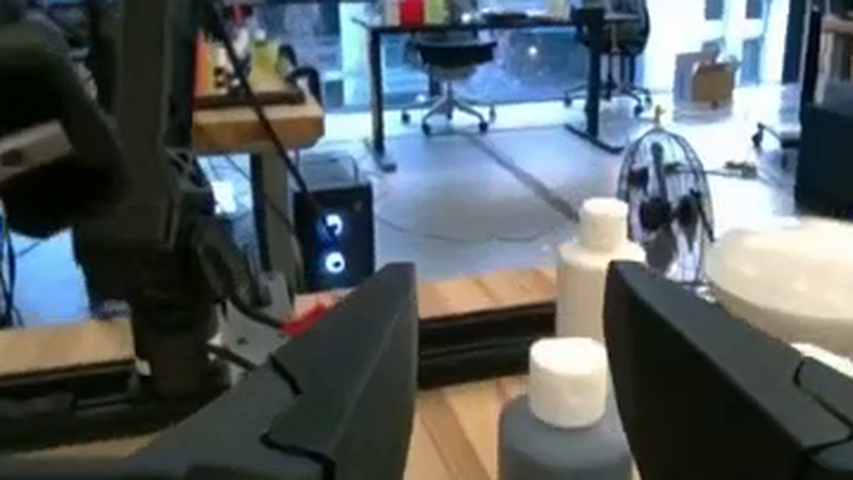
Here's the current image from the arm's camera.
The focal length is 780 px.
Query: Measure how far the white cap seen at (566, 374) is from the gripper's fingertips.
Result: 16.6 centimeters
